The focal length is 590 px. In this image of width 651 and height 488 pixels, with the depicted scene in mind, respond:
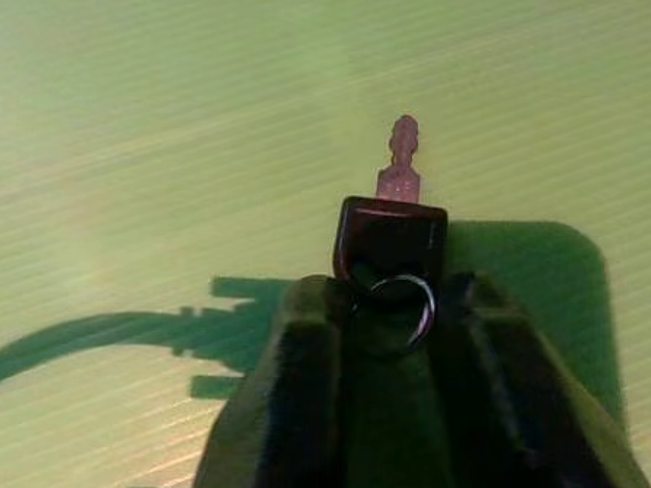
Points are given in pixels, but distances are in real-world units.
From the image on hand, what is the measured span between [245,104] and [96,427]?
6.9 centimetres

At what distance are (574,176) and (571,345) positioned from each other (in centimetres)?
3.5

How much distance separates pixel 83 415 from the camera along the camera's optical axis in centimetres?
10.3

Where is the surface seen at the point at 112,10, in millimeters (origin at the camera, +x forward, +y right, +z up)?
(135, -48, 53)

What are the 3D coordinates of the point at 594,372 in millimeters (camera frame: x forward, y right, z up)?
(105, 50, -24)

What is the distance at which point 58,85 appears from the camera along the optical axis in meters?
0.129

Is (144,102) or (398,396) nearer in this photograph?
(398,396)

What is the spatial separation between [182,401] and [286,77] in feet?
0.228

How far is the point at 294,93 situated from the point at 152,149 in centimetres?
3.2

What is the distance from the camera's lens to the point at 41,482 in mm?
100

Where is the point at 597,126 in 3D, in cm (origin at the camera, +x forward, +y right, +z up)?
(12.3, 5.9, 2.5)

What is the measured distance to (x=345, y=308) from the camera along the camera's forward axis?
4.09 inches

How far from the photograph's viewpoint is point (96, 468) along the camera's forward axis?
10.0 centimetres

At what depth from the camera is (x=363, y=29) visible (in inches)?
5.16

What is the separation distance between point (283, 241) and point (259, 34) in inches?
1.98

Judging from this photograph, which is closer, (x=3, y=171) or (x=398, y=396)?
(x=398, y=396)

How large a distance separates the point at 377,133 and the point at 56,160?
0.218ft

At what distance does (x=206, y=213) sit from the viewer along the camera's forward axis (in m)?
0.116

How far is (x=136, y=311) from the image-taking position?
11.0 cm

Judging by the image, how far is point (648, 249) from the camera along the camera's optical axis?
0.372 ft
